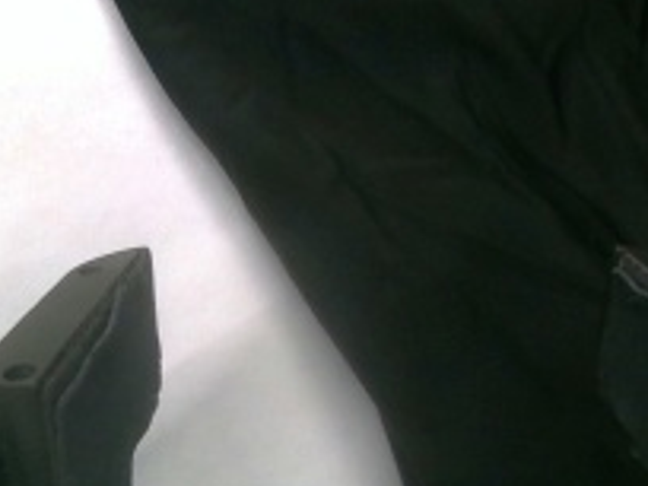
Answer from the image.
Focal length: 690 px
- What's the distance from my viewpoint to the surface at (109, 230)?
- 0.131 m
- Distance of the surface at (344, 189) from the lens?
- 0.142 m
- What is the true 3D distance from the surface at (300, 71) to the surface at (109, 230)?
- 0.060 m
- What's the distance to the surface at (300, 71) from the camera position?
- 0.161 m
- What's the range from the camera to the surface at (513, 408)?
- 0.119 m
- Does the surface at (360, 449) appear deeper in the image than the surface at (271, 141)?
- No
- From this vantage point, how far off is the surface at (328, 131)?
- 0.152 m
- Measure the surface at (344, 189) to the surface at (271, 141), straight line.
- 0.018 m
